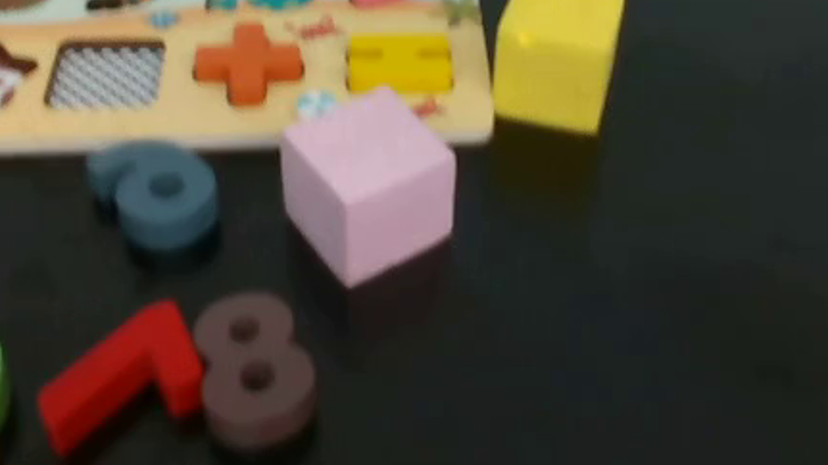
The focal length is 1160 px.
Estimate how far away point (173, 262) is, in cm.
28.2
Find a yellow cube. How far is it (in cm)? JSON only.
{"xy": [560, 50], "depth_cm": 32.1}
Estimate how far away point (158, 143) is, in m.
0.303
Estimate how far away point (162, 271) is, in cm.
27.9
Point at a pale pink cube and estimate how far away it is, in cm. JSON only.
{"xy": [369, 179], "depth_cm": 27.0}
